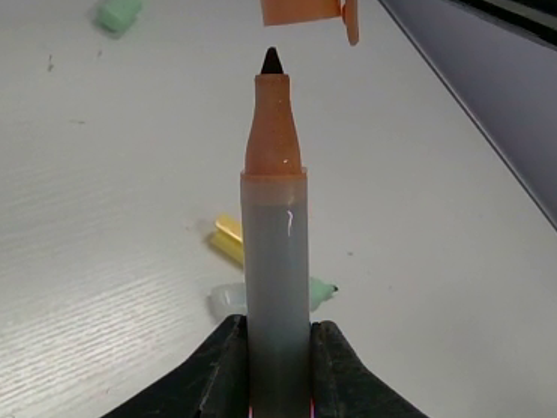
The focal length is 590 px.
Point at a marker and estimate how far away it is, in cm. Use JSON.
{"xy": [275, 235], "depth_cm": 11.8}
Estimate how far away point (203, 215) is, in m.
0.428
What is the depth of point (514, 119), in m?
0.736
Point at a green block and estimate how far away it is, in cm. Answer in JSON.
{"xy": [120, 9], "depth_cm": 46.9}
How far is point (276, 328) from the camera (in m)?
0.123
